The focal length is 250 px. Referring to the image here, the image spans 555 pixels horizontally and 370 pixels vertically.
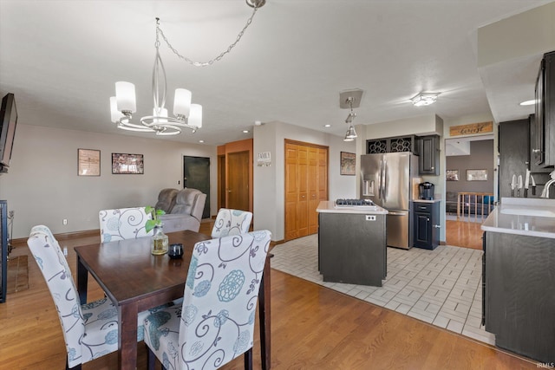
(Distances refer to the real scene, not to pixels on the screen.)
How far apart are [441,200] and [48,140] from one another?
26.3ft

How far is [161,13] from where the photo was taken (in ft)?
5.46

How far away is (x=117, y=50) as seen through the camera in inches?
84.1

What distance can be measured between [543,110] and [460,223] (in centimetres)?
617

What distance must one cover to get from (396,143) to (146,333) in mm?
4931

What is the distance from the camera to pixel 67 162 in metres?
5.33

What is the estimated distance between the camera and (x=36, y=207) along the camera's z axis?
16.4 feet

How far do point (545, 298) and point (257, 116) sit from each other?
4022 mm

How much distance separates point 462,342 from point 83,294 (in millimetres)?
2935

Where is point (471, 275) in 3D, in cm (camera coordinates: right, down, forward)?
(250, 118, 318)

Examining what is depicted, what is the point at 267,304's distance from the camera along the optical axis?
158cm

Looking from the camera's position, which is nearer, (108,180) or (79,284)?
(79,284)

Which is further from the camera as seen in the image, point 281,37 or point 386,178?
point 386,178

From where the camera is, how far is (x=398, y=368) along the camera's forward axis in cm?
164

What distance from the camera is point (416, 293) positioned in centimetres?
270

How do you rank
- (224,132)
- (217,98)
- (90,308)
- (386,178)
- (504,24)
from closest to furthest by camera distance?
(90,308) < (504,24) < (217,98) < (386,178) < (224,132)

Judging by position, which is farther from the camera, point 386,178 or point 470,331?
point 386,178

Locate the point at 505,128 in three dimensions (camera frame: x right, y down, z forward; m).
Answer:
(3.24, -0.80, 3.50)

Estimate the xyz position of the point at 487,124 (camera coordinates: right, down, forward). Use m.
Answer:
(3.63, -1.05, 4.25)

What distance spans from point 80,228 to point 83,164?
1450 mm

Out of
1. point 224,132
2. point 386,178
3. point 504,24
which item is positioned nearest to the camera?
point 504,24

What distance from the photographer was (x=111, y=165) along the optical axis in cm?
592

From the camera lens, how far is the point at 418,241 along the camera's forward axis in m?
4.50
